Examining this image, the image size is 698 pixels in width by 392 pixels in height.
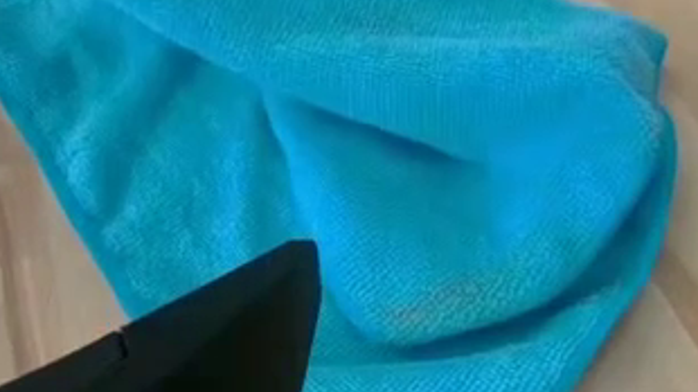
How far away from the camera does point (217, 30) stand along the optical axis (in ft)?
0.771

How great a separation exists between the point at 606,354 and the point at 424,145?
0.286ft

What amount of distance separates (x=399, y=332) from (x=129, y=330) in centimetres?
13.9

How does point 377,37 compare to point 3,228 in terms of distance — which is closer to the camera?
point 377,37

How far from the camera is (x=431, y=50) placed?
230 mm

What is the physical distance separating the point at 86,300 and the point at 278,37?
106 millimetres

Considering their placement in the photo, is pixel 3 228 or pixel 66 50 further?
pixel 66 50

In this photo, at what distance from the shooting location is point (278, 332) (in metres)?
0.096

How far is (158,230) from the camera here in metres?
0.264

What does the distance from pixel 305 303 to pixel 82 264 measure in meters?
0.181

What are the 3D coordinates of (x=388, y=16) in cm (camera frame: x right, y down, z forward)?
(1.3, -5.9, 24.1)

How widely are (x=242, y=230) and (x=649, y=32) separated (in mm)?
158

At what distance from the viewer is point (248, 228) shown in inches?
10.08

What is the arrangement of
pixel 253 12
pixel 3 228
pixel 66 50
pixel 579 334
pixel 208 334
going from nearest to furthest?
pixel 208 334 → pixel 579 334 → pixel 253 12 → pixel 3 228 → pixel 66 50

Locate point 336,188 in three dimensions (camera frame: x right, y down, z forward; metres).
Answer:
(-0.003, -0.003, 0.232)

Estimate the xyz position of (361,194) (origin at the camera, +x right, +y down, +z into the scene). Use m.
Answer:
(0.005, -0.001, 0.230)

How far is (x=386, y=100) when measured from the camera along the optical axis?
9.05 inches

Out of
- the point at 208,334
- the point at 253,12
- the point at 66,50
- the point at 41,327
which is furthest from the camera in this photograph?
the point at 66,50

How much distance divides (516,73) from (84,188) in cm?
15.6

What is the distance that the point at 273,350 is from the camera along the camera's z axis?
0.095 metres

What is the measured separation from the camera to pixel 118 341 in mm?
80

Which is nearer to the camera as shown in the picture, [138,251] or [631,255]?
[631,255]

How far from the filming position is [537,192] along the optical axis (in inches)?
8.76
